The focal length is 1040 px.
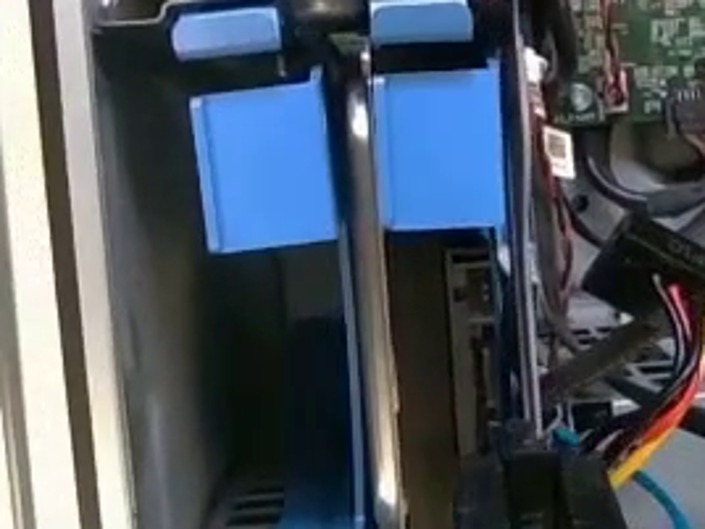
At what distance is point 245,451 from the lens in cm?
29.0

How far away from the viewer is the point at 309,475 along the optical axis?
0.259 metres

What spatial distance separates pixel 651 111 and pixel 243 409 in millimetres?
146

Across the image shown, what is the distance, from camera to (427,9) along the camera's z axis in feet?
0.532

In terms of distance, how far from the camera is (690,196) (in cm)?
29.8

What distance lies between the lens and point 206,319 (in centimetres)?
25.9

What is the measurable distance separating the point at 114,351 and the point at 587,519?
0.078m

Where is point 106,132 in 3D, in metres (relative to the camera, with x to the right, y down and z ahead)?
(-0.038, -0.021, 0.167)

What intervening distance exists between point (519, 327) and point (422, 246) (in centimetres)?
2.2

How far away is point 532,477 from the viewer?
6.25 inches

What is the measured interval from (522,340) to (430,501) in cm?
3.2

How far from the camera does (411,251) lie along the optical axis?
17.8 cm

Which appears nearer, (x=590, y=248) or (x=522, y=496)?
(x=522, y=496)

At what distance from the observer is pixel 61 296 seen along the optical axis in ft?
0.548

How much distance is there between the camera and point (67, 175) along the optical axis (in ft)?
0.534

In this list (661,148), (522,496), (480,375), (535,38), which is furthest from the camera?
(661,148)

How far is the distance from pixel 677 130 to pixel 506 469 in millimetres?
172

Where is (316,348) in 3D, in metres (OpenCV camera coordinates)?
(-0.010, 0.025, 0.314)

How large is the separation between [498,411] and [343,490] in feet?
0.232

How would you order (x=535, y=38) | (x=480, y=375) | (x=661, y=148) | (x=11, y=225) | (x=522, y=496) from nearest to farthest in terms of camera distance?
1. (x=522, y=496)
2. (x=480, y=375)
3. (x=535, y=38)
4. (x=661, y=148)
5. (x=11, y=225)

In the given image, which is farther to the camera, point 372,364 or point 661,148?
point 661,148

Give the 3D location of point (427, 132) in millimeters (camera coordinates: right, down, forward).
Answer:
(13, -22, 170)

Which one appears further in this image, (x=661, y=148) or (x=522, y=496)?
(x=661, y=148)
